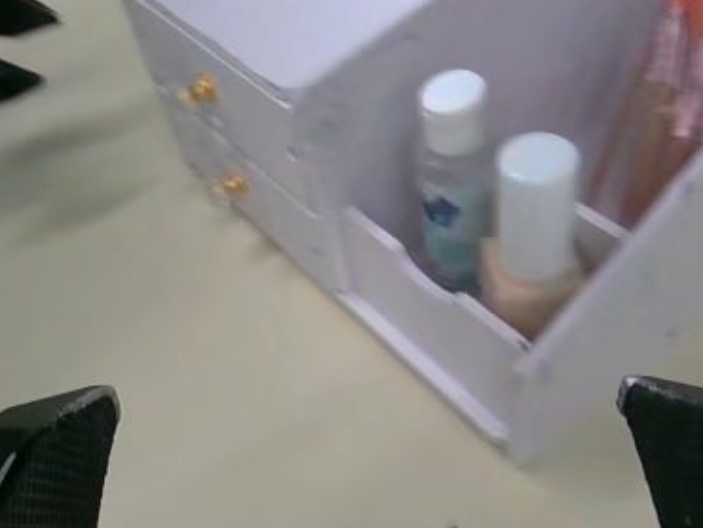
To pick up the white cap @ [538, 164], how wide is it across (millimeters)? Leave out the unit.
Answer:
23
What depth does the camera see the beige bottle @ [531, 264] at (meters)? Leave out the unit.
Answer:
0.243
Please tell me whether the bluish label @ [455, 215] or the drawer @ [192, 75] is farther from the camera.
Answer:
drawer
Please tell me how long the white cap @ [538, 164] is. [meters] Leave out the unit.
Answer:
0.048
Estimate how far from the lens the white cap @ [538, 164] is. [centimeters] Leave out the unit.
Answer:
22.1
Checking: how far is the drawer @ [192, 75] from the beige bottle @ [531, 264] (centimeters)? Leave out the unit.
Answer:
18.5
